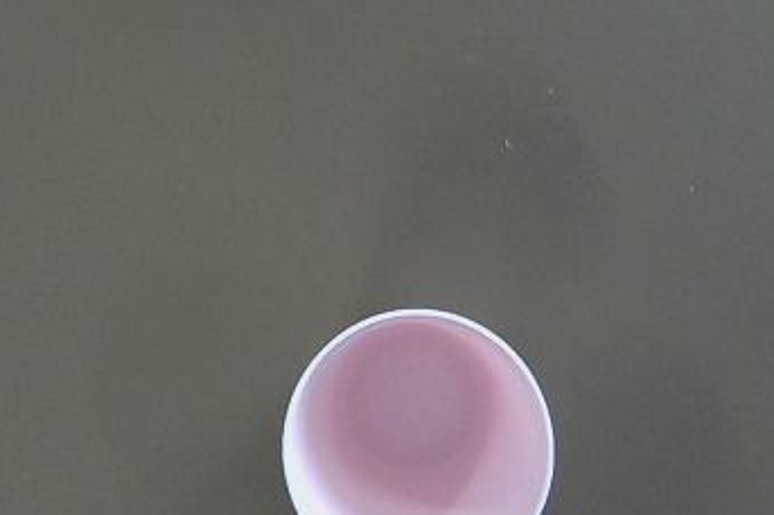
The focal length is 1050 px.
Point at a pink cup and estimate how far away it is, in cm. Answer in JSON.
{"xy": [418, 450], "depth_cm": 37.6}
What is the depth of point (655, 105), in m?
0.389
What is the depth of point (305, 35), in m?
0.393
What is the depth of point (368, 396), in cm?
37.8
